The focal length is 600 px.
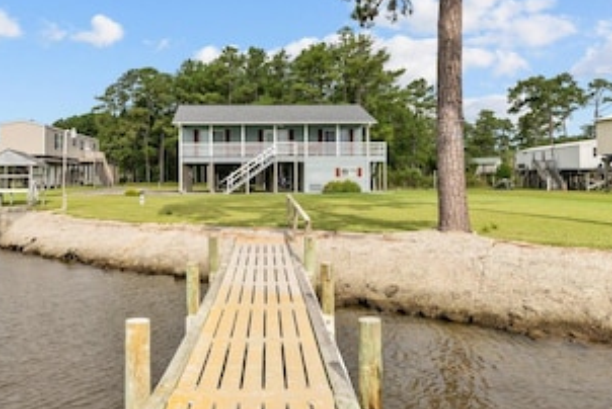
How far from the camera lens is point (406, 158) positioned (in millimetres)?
63461

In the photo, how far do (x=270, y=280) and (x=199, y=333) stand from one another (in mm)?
3807

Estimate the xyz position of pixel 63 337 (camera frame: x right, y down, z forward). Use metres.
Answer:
(-5.01, 2.71, 12.21)

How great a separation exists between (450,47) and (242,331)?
11.6 metres

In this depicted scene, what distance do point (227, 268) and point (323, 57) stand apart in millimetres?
53057

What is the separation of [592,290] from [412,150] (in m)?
51.5

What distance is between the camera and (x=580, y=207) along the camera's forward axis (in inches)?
1131

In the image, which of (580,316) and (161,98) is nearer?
(580,316)

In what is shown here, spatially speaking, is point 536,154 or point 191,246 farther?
point 536,154

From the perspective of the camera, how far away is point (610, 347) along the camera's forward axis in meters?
12.4

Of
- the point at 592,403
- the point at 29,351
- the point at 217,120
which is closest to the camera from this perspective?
the point at 592,403

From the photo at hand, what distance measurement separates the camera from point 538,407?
926 cm

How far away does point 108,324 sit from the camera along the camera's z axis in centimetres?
1312

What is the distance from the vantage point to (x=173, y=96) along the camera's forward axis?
7007 cm

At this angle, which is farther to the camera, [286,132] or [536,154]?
[536,154]

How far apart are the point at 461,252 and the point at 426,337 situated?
3552mm

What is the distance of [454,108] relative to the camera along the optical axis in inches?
673

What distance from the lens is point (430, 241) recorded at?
1657 centimetres

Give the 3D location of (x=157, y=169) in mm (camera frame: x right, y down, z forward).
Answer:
(-19216, -4617, 75375)

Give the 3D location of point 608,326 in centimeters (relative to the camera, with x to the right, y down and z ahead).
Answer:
(595, 238, 1275)

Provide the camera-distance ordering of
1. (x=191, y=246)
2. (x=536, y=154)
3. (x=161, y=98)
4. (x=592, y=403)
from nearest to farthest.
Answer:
(x=592, y=403), (x=191, y=246), (x=536, y=154), (x=161, y=98)

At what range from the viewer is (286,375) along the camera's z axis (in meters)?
6.64

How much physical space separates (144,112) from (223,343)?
66126 millimetres
